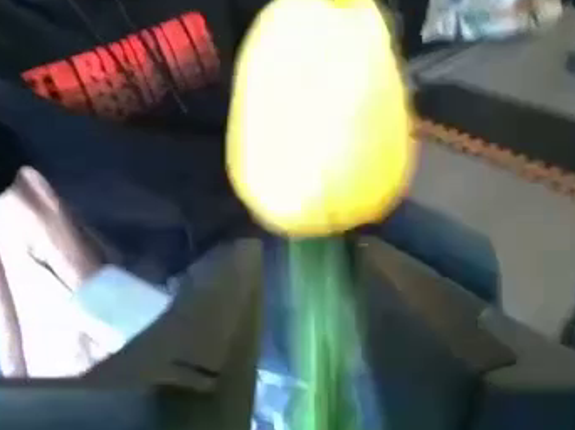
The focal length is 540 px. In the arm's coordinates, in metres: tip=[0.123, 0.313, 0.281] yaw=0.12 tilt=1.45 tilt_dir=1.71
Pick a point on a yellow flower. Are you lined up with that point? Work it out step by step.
Yellow flower: pixel (321, 110)
Spot straight below the gripper: (298, 265)
Error right in the image ≈ 0.010 m
Error up in the image ≈ 0.014 m
Image right, in the arm's axes = (cos(yaw), sin(yaw)) = (cos(0.12), sin(0.12)) = (0.993, 0.120)
Image up, in the arm's axes = (-sin(yaw), cos(yaw)) = (-0.120, 0.993)
Move = error right * image right + error up * image up = 0.010 * (0.993, 0.120) + 0.014 * (-0.120, 0.993) = (0.008, 0.015) m
New position = tip + move = (0.123, 0.313) + (0.008, 0.015) = (0.131, 0.328) m
Distance to move = sqrt(0.008^2 + 0.015^2) = 0.017 m
Lined up (within 0.02 m)? 0.017 < 0.02, so yes
